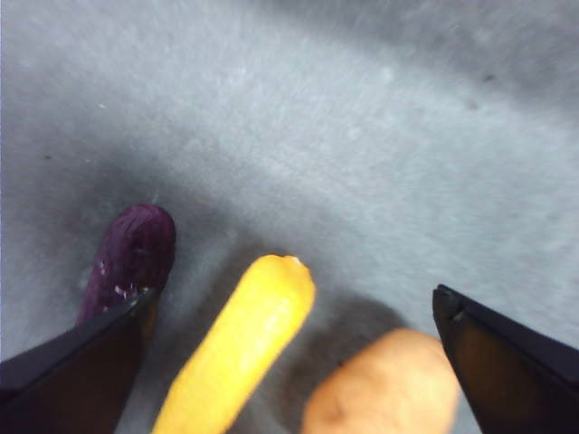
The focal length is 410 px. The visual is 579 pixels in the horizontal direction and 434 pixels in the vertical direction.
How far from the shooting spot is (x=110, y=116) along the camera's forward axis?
0.297 m

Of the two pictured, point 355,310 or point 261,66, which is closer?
point 355,310

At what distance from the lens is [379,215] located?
0.272 meters

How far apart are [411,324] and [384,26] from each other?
0.210 m

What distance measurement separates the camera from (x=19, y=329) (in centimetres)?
27.0

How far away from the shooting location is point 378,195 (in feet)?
0.902

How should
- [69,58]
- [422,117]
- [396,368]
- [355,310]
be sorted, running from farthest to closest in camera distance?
[69,58] > [422,117] > [355,310] > [396,368]

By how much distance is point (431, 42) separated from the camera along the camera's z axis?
294 mm

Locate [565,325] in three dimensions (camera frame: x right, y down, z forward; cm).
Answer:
(16.5, 6.6, 25.2)

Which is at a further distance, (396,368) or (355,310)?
(355,310)

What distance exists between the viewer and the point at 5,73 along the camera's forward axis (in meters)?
0.309

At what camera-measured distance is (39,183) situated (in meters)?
0.289

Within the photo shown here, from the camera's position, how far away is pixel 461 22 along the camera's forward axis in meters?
0.296

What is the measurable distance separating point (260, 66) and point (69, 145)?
0.483ft

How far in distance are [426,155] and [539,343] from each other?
21.7 centimetres

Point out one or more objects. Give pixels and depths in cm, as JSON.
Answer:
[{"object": "potato", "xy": [384, 383], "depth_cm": 5.7}, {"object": "eggplant", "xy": [132, 258], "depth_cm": 23.9}]

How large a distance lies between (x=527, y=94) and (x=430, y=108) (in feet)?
0.217

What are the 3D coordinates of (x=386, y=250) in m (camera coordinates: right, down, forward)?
(0.059, 0.021, 0.268)
